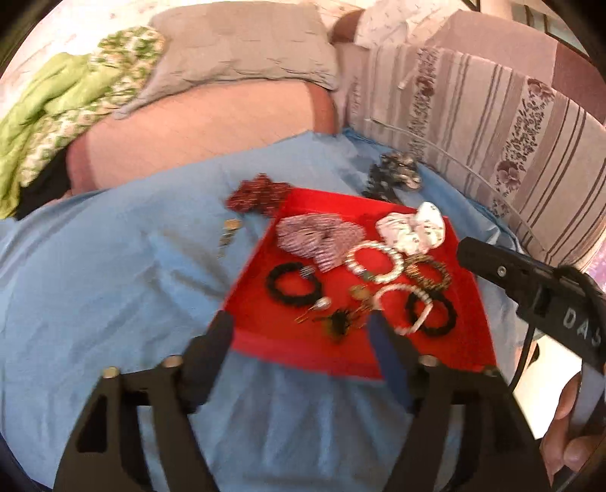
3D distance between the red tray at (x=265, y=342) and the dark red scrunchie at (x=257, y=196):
22.1 cm
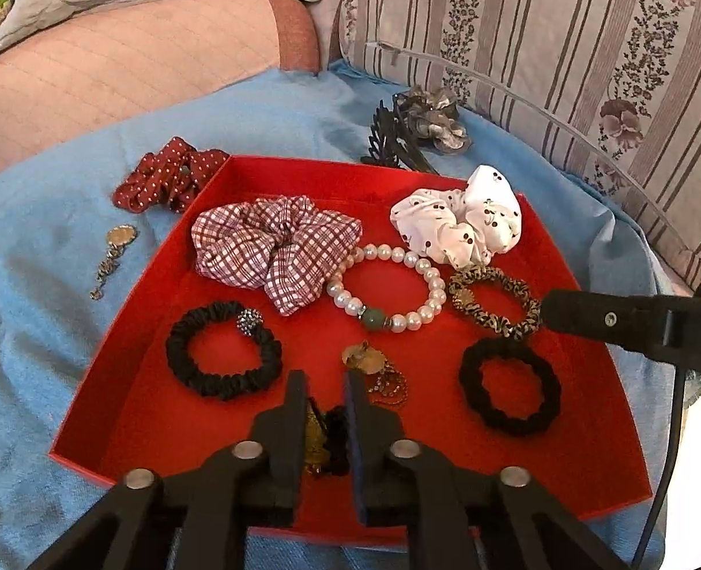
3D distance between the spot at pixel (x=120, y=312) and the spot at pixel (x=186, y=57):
49.5 cm
